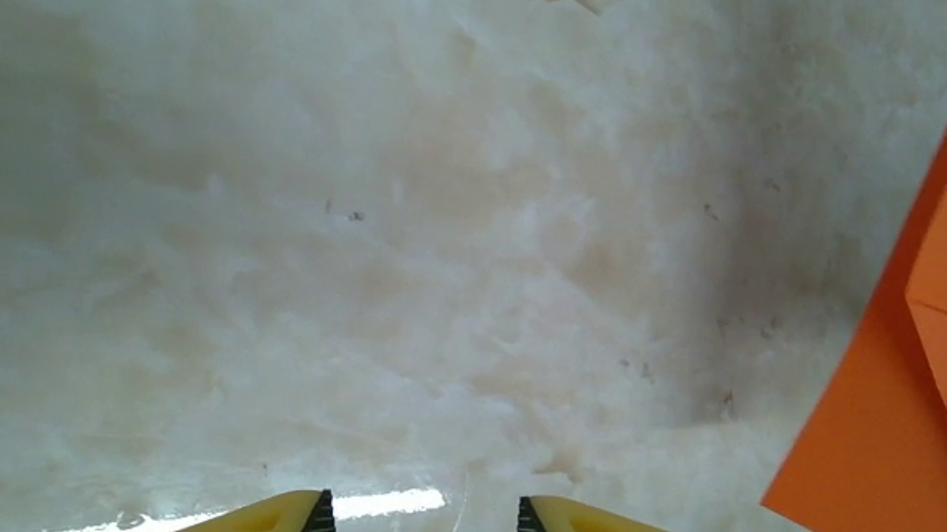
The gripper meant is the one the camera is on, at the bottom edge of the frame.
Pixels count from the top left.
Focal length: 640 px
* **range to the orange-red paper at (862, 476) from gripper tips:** 20.5 cm
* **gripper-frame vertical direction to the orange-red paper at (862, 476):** down
